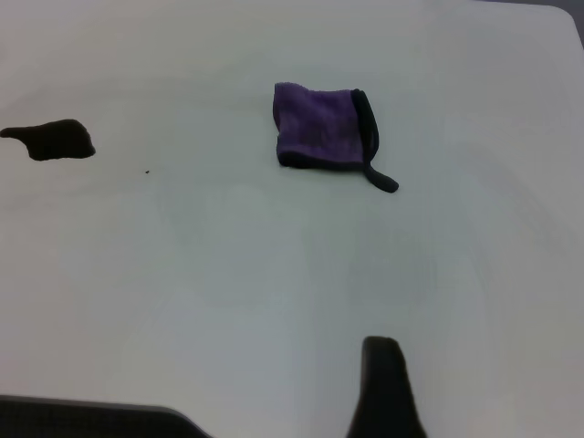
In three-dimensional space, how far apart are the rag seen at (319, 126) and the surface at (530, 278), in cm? The real-world distance between the rag seen at (319, 126) and the surface at (530, 278) is approximately 27 centimetres.
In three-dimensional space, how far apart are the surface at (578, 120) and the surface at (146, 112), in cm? The real-world distance between the surface at (578, 120) and the surface at (146, 112) is approximately 49 centimetres.
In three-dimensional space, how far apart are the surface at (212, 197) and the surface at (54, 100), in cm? The real-world distance between the surface at (212, 197) and the surface at (54, 100) is approximately 23 centimetres.
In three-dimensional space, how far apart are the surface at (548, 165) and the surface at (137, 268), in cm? The real-world distance between the surface at (548, 165) and the surface at (137, 268) is approximately 44 centimetres.
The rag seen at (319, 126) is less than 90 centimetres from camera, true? Yes.
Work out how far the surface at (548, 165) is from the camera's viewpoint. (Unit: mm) The range from the camera to the surface at (548, 165) is 604 millimetres.
